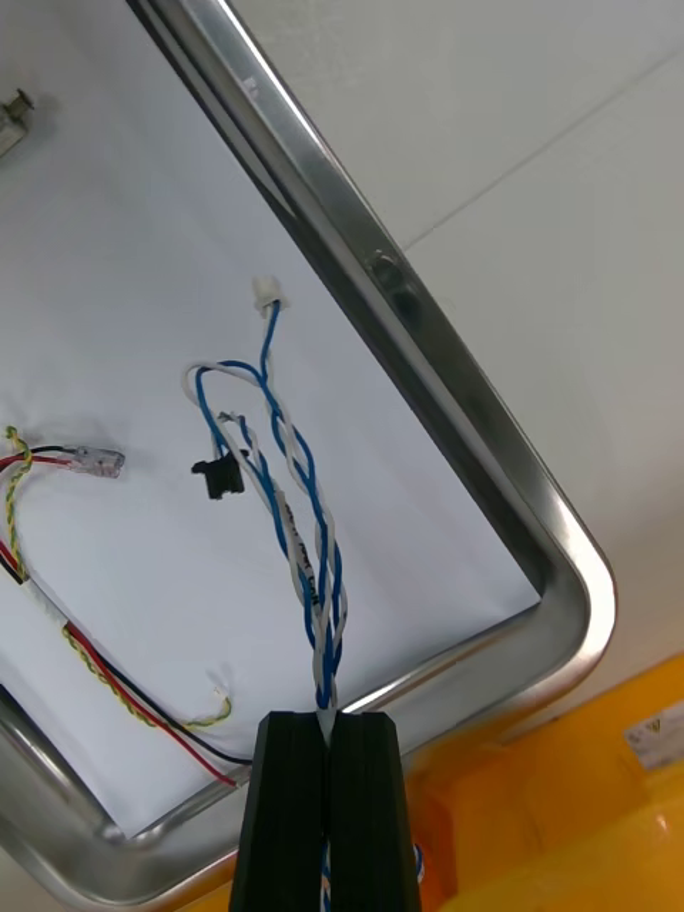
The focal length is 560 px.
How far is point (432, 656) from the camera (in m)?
0.226
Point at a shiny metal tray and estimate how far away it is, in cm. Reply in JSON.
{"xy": [43, 815], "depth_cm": 23.2}
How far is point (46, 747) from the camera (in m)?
0.244
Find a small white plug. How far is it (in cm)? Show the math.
Location: (264, 289)
Endpoints: (258, 276), (272, 304)
Size in pixels = √((272 − 258)² + (304 − 276)²) = 31 px
Physical size ≈ 1.1 cm
Depth = focal length × physical size / size in pixels = 560 × 1.1 / 31 = 19.9 cm
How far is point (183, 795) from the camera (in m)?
0.247
